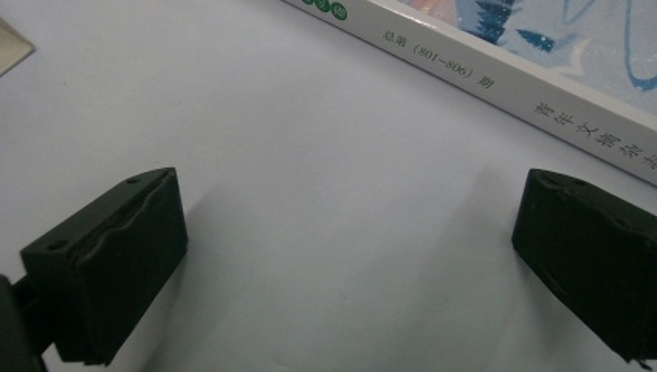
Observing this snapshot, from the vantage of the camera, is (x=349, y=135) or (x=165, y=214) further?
(x=349, y=135)

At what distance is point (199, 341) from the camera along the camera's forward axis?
0.08 metres

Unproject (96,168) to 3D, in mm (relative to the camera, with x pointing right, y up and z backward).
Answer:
(-70, 5, -101)

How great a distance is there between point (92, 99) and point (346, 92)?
0.09 meters

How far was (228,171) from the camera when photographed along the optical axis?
3.99 inches

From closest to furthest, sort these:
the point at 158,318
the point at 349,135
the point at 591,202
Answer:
the point at 591,202
the point at 158,318
the point at 349,135

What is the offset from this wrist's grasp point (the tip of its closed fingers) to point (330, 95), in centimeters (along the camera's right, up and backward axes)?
(-0.9, 3.7, 0.0)

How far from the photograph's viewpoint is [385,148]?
0.345 ft

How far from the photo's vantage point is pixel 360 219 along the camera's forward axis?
0.10 meters

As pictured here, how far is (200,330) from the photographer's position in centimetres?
8.4

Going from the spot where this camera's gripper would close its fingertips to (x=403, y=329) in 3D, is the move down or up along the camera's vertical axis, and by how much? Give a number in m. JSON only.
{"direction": "down", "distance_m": 0.030}

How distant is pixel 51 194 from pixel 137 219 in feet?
0.19

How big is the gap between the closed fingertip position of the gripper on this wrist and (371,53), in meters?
0.06

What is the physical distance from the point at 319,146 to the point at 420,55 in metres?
0.05

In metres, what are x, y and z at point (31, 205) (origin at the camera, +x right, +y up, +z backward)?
(-0.086, -0.006, -0.096)

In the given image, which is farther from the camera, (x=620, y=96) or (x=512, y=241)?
(x=620, y=96)

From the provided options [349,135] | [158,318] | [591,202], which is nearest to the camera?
[591,202]

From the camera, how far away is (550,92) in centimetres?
9.6

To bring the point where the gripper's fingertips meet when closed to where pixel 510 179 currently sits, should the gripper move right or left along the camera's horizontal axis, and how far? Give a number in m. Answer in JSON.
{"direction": "right", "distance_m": 0.042}

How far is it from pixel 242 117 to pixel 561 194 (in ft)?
0.29

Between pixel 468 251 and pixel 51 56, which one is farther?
pixel 51 56

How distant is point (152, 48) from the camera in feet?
0.40

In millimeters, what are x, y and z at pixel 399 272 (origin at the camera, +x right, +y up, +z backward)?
(19, -23, -90)

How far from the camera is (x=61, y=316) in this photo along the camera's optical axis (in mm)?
51

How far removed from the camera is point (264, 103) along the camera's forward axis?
0.365 ft

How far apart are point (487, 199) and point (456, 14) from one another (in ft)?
0.24

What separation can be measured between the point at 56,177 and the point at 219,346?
71 mm
